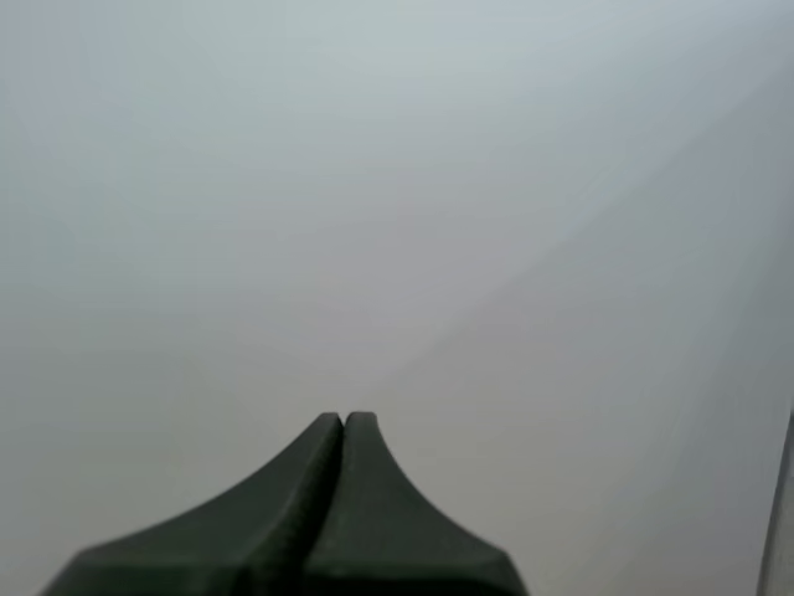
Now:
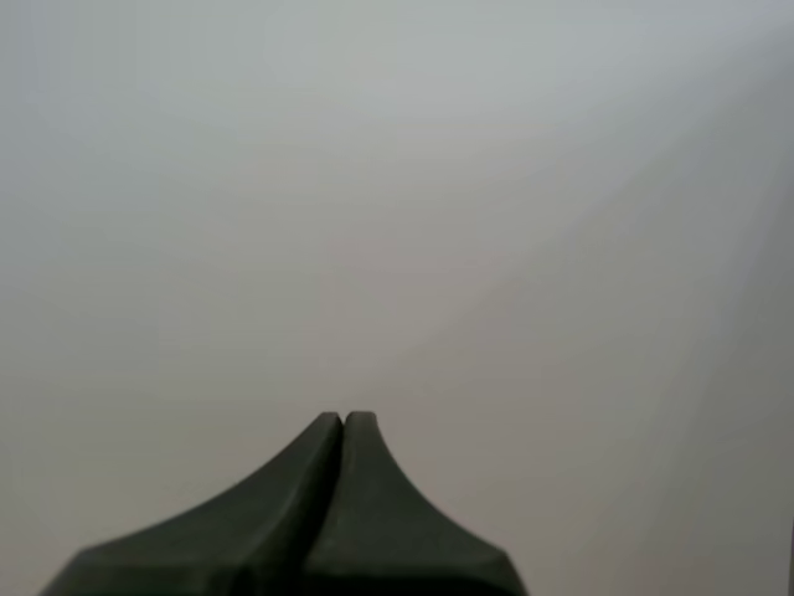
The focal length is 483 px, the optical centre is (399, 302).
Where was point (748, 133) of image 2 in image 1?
[765, 128]
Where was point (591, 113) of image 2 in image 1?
[586, 101]
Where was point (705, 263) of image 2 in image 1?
[704, 281]
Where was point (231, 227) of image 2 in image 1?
[126, 252]
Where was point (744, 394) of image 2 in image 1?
[733, 419]
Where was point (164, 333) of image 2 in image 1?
[48, 387]
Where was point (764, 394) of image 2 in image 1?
[753, 418]
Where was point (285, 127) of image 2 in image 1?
[191, 116]
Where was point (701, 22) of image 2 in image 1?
out of view
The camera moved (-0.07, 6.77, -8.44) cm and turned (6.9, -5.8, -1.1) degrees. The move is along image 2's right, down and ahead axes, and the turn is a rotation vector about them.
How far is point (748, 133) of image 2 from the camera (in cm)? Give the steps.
Same point in image 1: (765, 128)
Lens distortion: small
Corrected for the turn = (765, 128) rotated by (-6.9, 5.8, 1.1) degrees = (836, 187)
Shift in x = 836 - 748 = 88 px
Pixels from centre = 836 - 399 = 437 px
Depth = (focal length * move right - pixels from centre * move ahead) / shift = (483 * (-0.07) - 437 * (-8.44)) / 88 = (-33.81 - (-3688.28)) / 88 = 3654.47 / 88 = 41.5 cm
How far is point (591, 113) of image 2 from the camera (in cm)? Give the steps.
Same point in image 1: (586, 101)
Lens distortion: small
Corrected for the turn = (586, 101) rotated by (-6.9, 5.8, 1.1) degrees = (639, 163)
Shift in y = 163 - 113 = 50 px
Pixels from centre = 163 - 302 = -139 px
Depth = (focal length * move down - pixels from centre * move ahead) / shift = (483 * 6.77 - (-139) * (-8.44)) / 50 = (3269.91 - 1173.16) / 50 = 2096.75 / 50 = 41.9 cm
